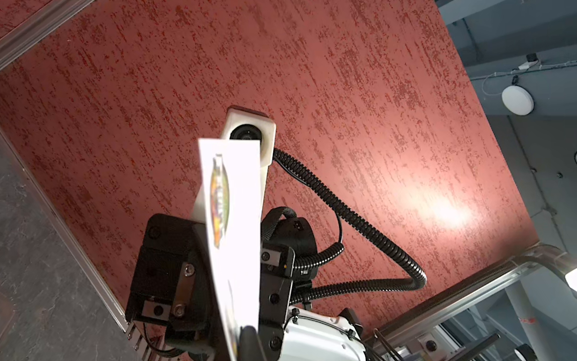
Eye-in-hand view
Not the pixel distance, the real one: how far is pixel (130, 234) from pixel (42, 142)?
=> approx. 0.288 m
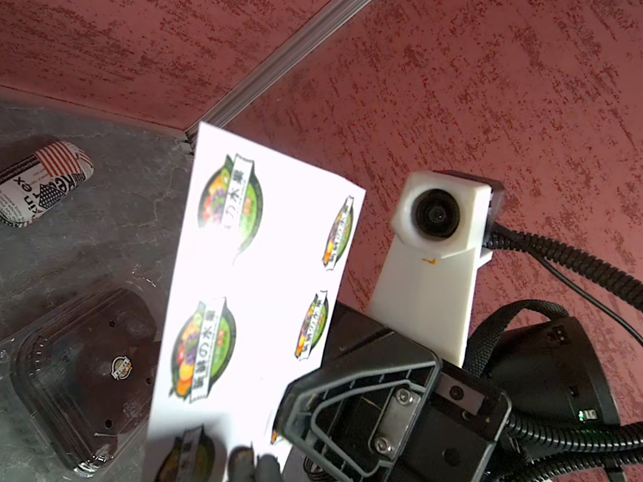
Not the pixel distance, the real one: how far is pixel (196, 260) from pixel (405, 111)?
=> approx. 0.706 m
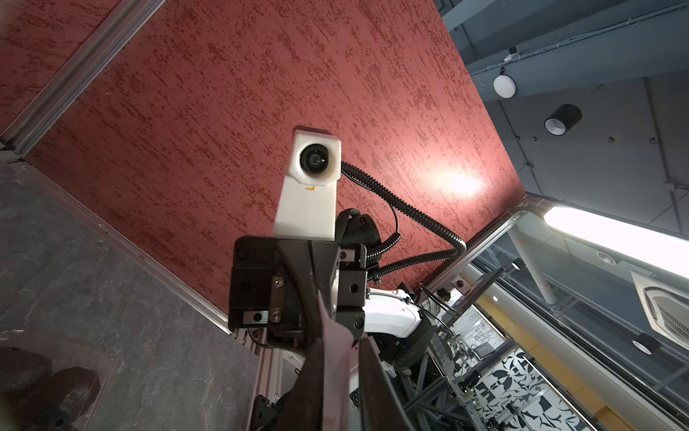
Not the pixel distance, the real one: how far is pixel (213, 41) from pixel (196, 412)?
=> approx. 0.735 m
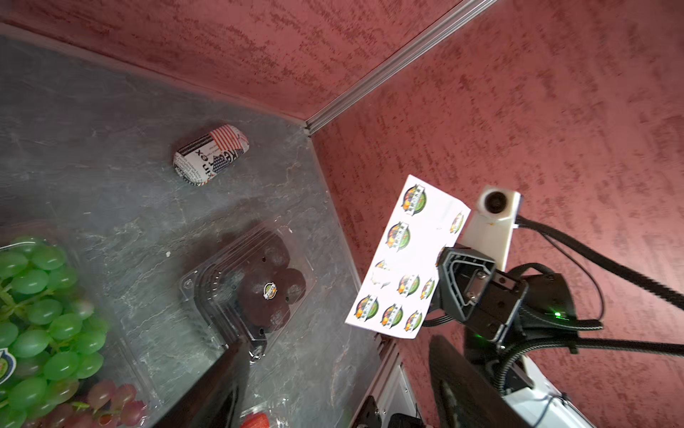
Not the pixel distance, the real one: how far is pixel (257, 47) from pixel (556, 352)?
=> approx. 0.930 m
